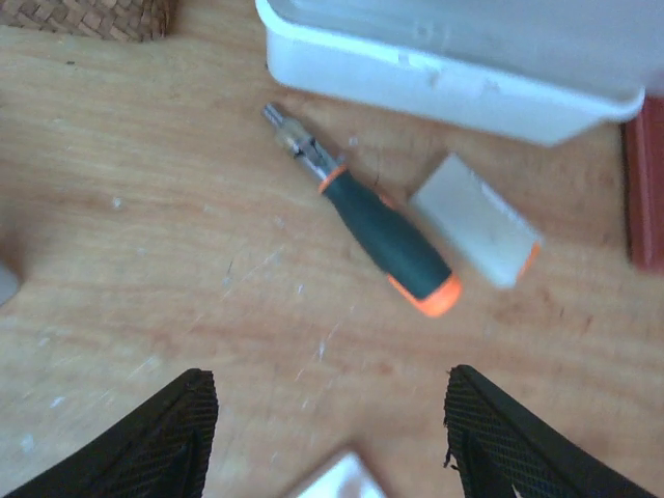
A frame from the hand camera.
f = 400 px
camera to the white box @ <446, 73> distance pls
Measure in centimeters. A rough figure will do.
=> about 25 centimeters
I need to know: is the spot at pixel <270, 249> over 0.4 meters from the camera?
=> nope
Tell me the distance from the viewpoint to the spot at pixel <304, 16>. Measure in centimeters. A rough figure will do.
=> about 23 centimeters
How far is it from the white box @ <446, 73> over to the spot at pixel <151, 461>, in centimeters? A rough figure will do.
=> about 26 centimeters
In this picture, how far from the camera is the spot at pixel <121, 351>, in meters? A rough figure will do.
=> about 0.25 meters
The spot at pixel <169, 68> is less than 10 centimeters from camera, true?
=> nope
